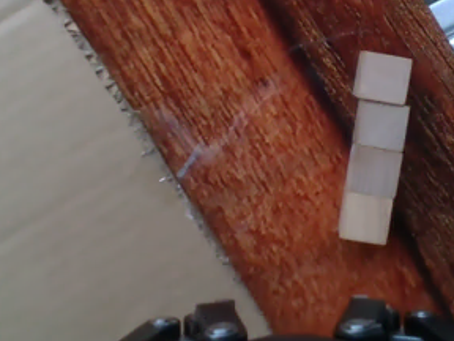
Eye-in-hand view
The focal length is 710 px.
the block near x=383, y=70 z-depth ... 11 inches.
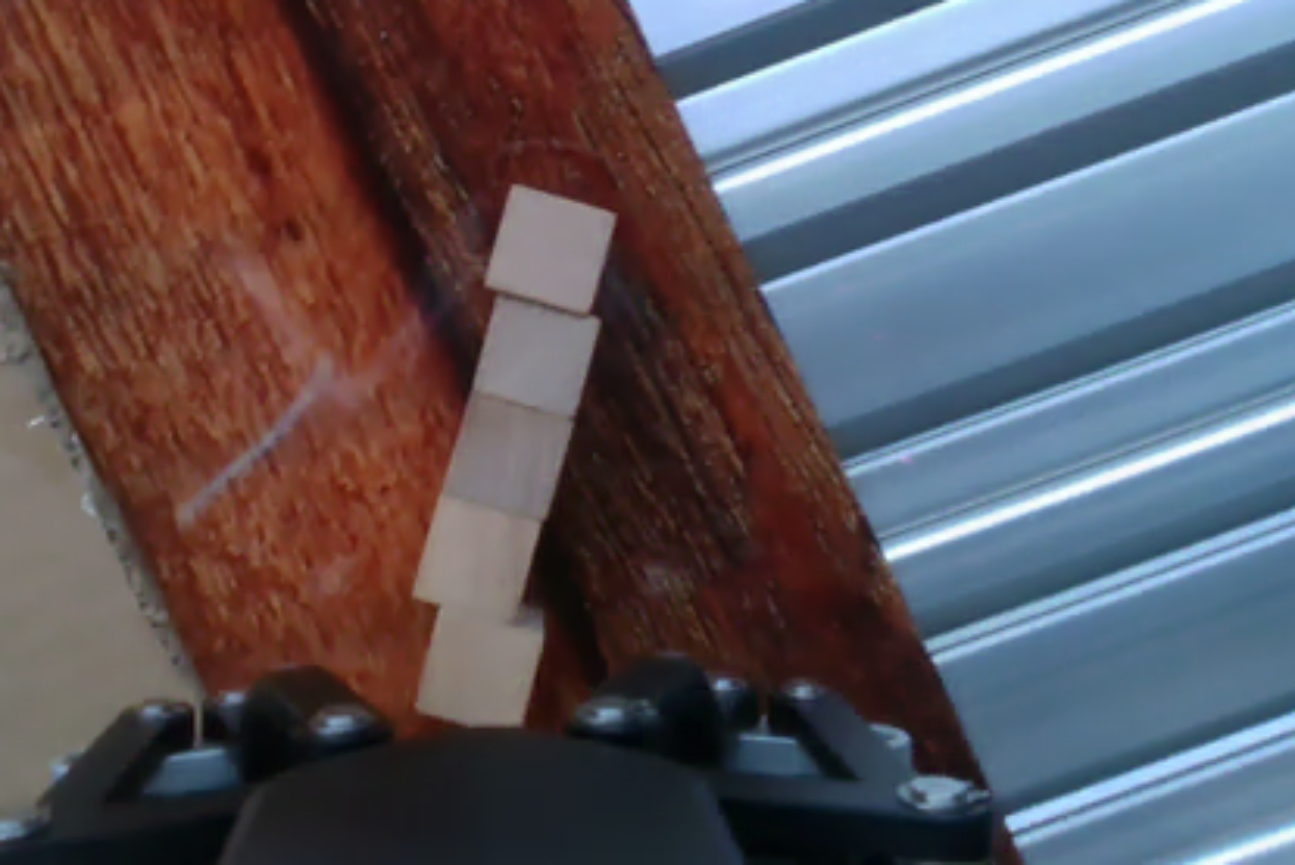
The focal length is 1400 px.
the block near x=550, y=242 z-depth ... 10 inches.
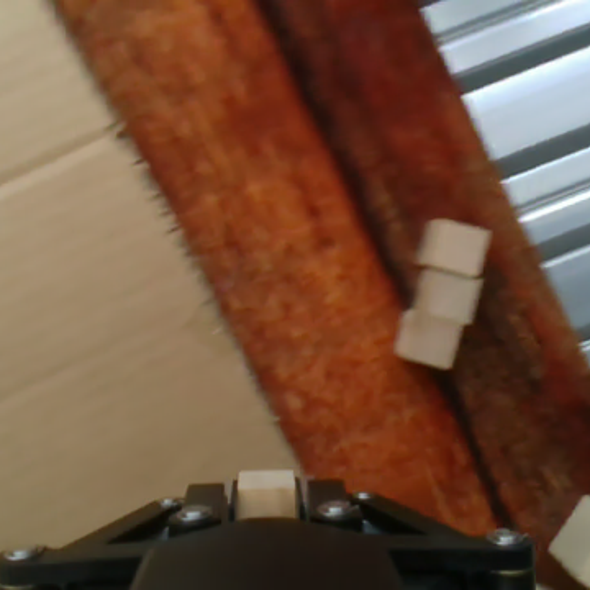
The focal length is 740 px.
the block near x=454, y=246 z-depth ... 12 inches.
